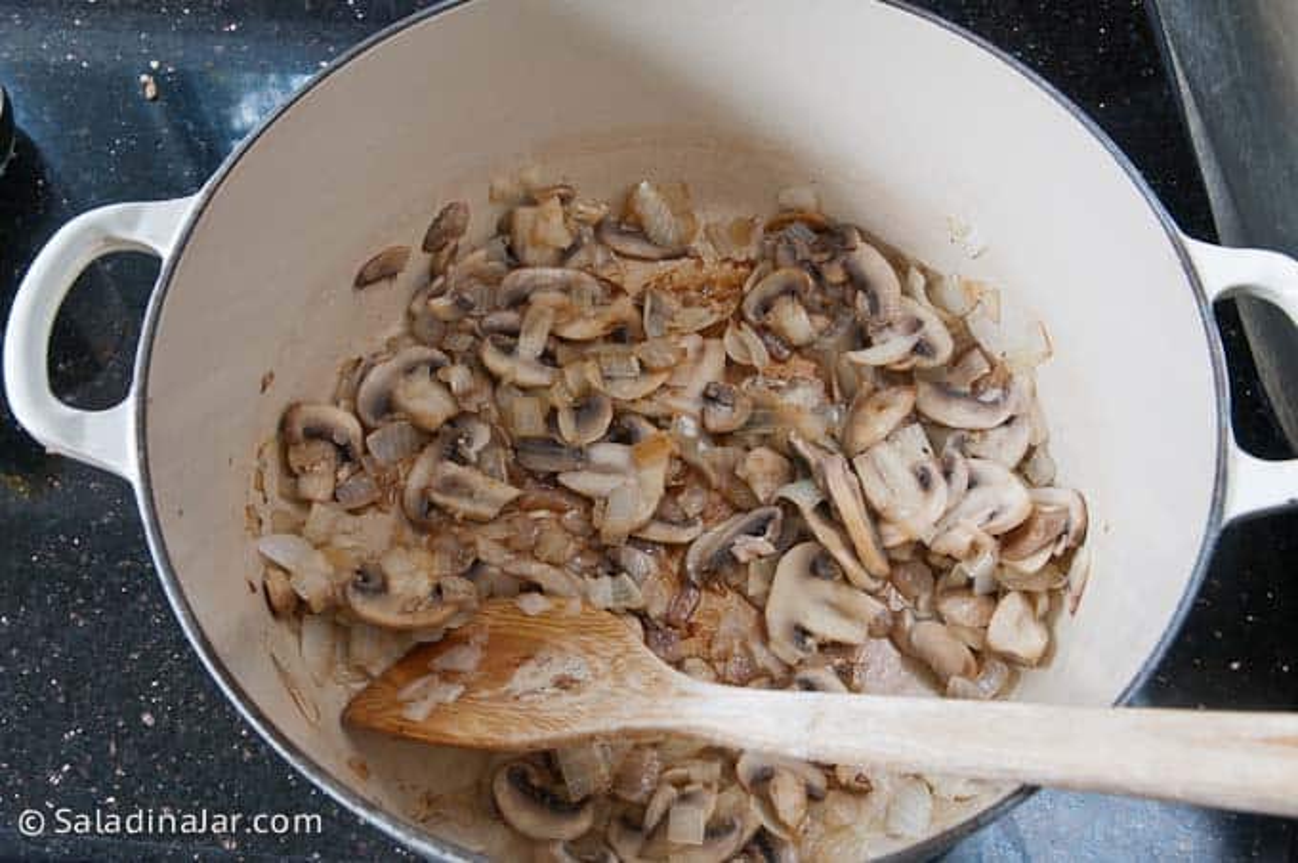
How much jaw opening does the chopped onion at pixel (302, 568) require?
1cm.

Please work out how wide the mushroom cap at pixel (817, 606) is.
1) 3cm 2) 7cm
1) 3cm

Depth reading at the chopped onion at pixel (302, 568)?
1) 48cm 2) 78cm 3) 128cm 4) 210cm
1) 48cm

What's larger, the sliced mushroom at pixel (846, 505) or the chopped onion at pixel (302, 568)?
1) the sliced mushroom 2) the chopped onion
1) the sliced mushroom

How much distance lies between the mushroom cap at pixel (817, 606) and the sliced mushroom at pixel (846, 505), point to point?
3cm.

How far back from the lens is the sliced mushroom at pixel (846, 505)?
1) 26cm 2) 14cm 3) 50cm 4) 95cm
3) 50cm

